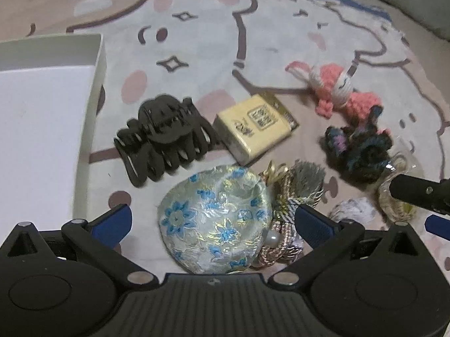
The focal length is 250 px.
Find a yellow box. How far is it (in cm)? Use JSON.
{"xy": [257, 126], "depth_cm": 23.2}
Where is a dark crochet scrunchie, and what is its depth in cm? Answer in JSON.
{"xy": [358, 149], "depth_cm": 22.5}
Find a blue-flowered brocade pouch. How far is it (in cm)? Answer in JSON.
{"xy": [214, 218], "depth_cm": 18.5}
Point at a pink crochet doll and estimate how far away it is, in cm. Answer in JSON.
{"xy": [339, 93], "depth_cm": 27.5}
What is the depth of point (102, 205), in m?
0.200
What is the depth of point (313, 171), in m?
0.194
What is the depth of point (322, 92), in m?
0.283
